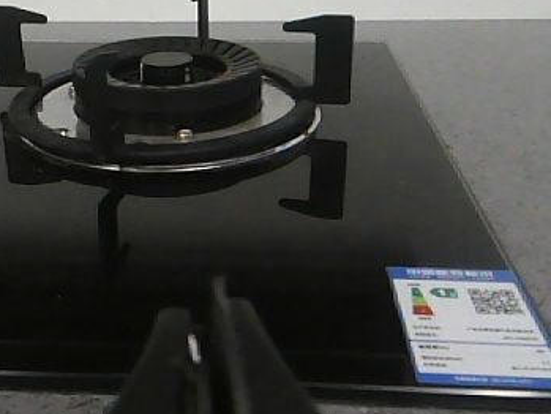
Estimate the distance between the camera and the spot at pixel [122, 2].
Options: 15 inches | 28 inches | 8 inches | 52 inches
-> 28 inches
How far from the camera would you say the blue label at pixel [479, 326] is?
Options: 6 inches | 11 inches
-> 11 inches
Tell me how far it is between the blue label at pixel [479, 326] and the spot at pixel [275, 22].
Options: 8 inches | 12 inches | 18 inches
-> 18 inches
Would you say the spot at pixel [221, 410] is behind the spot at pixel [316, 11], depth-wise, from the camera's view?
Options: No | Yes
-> No
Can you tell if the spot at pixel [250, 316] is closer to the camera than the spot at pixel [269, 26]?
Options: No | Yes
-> Yes
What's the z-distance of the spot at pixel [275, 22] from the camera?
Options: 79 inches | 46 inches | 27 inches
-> 27 inches
